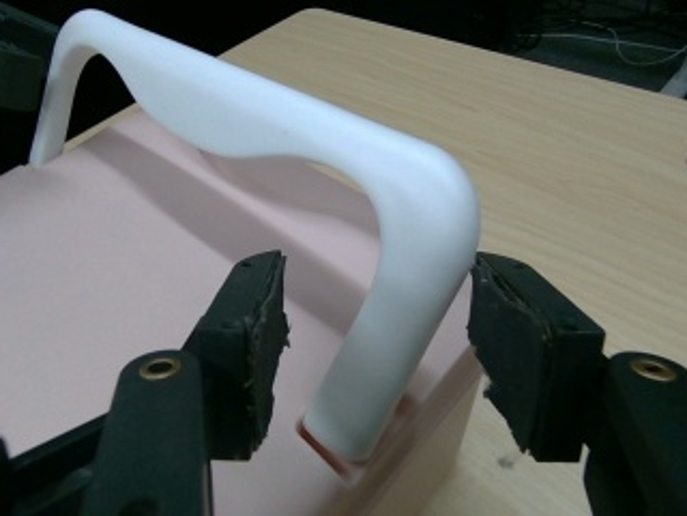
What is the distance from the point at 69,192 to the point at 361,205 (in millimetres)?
126

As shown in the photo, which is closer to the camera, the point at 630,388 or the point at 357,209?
the point at 630,388

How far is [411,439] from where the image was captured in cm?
13.3

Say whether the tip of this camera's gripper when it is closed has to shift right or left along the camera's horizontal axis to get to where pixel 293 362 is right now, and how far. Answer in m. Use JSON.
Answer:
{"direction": "left", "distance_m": 0.021}

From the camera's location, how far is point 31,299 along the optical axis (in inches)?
6.32

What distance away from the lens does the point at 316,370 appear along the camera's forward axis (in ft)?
0.394

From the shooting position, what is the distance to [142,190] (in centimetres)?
19.3

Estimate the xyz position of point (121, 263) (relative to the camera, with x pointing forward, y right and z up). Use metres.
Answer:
(0.169, -0.081, -0.002)

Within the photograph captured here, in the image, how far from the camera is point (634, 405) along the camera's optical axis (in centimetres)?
5.9

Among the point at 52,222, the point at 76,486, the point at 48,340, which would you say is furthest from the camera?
the point at 52,222

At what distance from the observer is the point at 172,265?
0.166 metres

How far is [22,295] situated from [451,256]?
155mm

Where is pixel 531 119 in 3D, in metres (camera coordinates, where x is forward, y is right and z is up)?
(0.441, 0.178, 0.131)

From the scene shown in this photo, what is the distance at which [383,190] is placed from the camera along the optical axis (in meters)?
0.086

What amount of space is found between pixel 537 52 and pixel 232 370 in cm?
198.8

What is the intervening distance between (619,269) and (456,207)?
295 mm

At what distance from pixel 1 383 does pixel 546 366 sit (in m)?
0.153

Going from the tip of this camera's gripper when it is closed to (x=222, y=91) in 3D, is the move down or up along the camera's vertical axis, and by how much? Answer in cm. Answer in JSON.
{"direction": "up", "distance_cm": 5.3}

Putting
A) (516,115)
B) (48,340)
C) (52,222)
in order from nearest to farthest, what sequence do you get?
(48,340) < (52,222) < (516,115)

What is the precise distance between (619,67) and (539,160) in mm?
1556

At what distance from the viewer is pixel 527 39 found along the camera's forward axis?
1776mm

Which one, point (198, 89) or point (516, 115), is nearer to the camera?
point (198, 89)

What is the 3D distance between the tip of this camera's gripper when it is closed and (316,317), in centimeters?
3.4

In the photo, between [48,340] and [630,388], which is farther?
[48,340]

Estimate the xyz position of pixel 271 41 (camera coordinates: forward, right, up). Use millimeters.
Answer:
(612, -95, 285)

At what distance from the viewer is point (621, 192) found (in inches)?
14.47

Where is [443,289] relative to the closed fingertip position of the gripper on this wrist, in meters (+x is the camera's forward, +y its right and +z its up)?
(-0.028, 0.010, 0.001)
